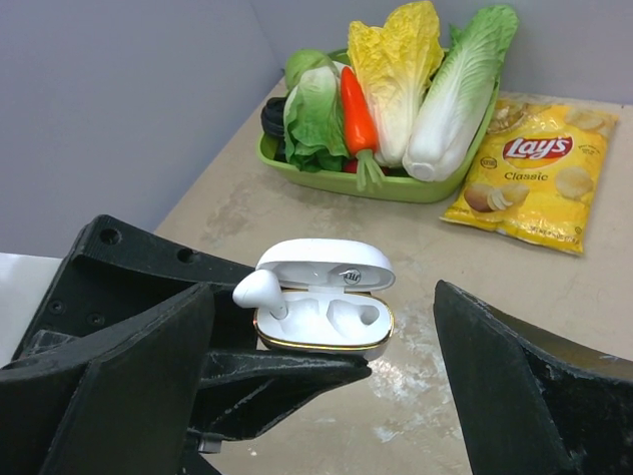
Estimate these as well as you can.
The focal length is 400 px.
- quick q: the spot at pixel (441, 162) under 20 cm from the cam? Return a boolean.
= false
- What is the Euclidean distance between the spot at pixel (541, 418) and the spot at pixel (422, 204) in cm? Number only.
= 52.5
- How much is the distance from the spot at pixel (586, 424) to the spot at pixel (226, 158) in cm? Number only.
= 79.6
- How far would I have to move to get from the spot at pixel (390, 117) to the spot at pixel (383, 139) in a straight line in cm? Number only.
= 3.0
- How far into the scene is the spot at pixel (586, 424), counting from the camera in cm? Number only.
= 6.0
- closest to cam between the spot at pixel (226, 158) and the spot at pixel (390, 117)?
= spot at pixel (390, 117)
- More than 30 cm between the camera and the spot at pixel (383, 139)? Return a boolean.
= true
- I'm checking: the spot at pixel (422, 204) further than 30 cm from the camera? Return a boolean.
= true
